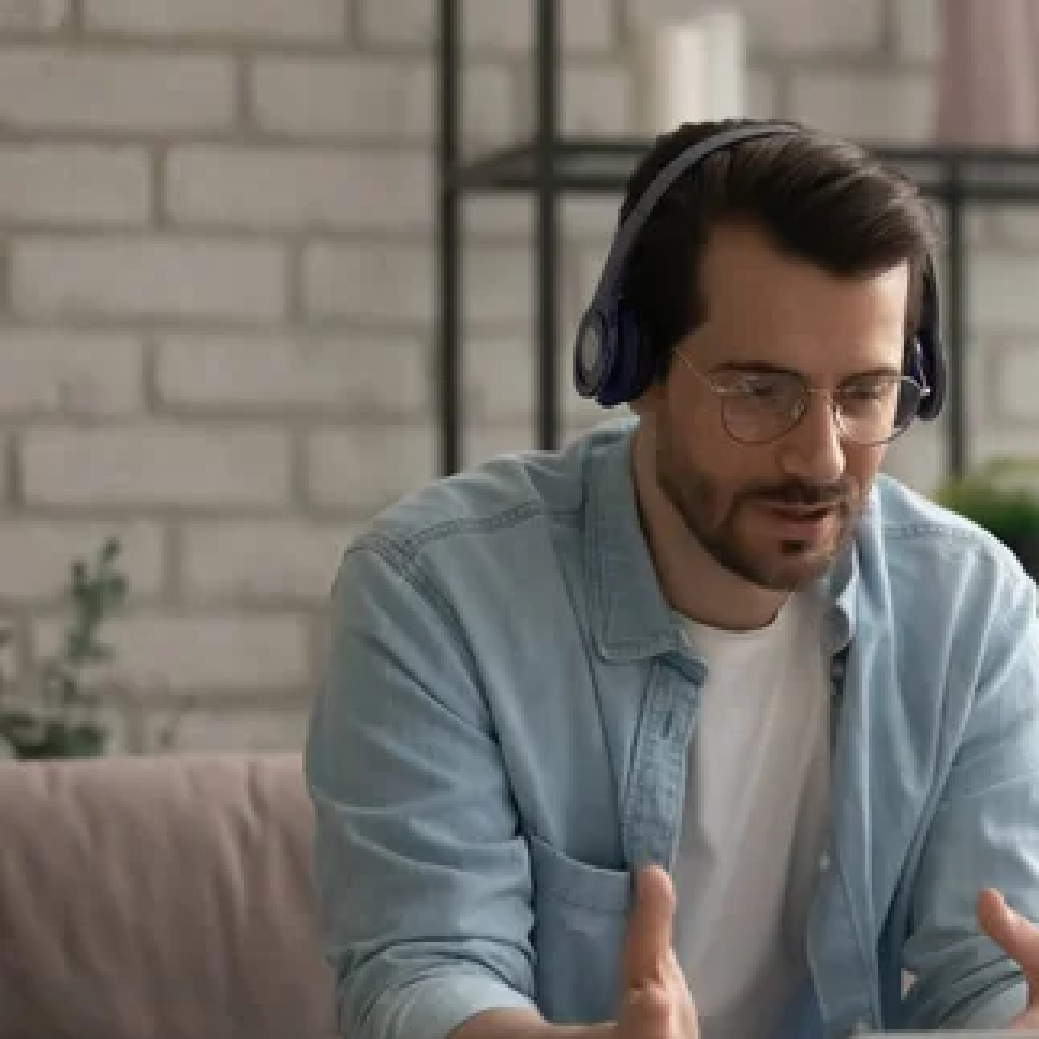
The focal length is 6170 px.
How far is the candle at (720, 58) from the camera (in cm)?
615.0
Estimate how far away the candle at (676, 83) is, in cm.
609.1
